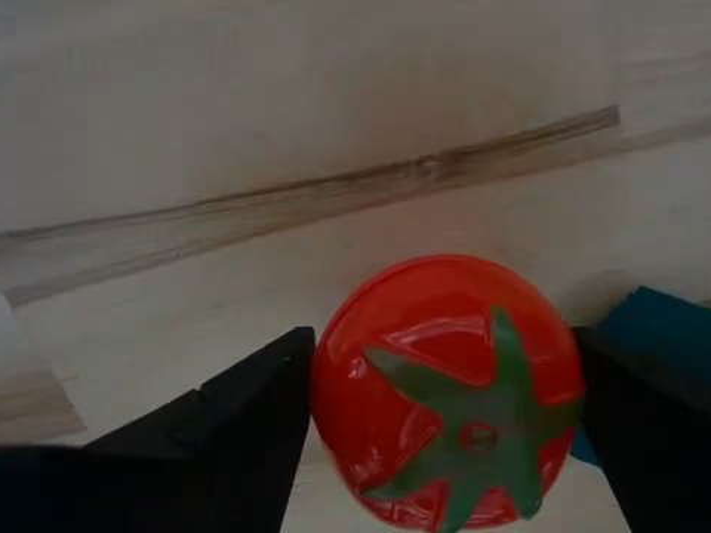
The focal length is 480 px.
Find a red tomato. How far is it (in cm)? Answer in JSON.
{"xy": [448, 393], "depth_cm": 8.0}
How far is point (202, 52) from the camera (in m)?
0.101
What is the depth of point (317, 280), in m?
0.122
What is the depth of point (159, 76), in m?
0.102
